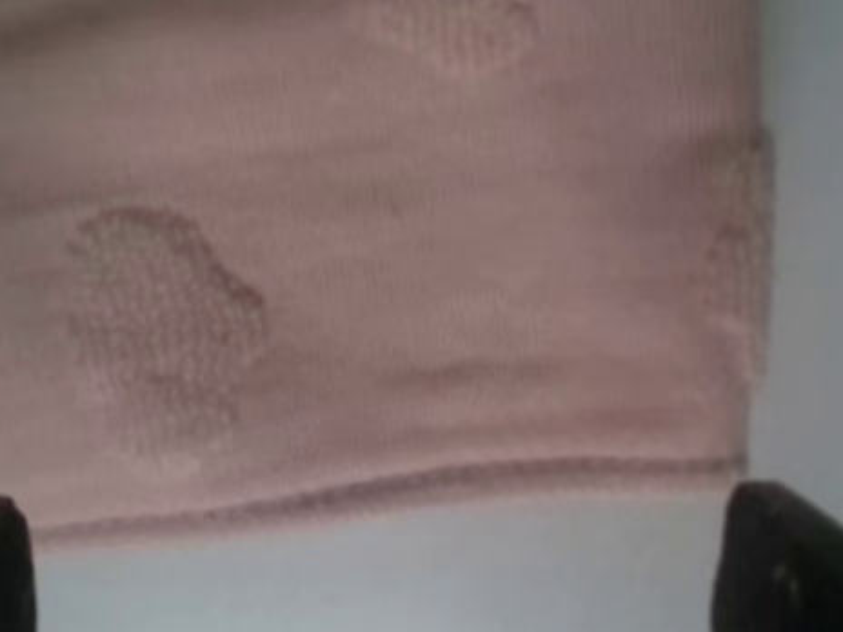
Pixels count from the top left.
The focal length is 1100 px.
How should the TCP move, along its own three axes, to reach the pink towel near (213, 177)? left 20 mm, up 26 mm and forward 48 mm
